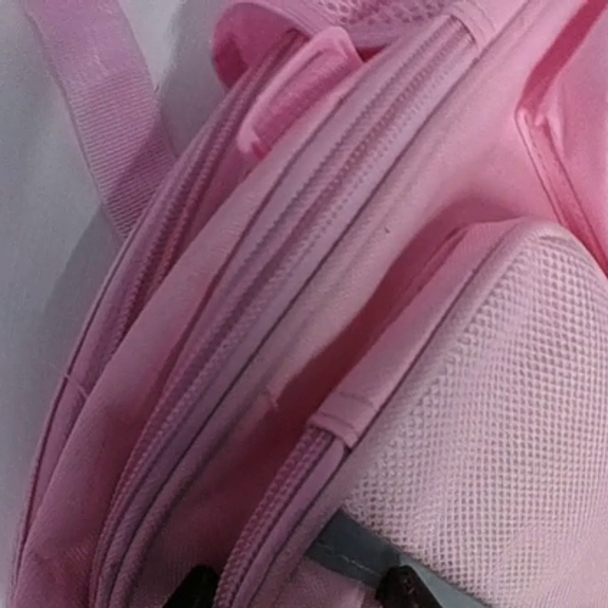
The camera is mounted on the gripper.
To line up with the gripper, the student bag at (436, 288) should be shifted sideways, as seen in the image, to the left.
the on-screen vertical direction for getting the grey trim strip at (364, 554) to the student bag at (436, 288) is up
On the horizontal axis of the image, the gripper is positioned relative to the grey trim strip at (364, 554) on the left.
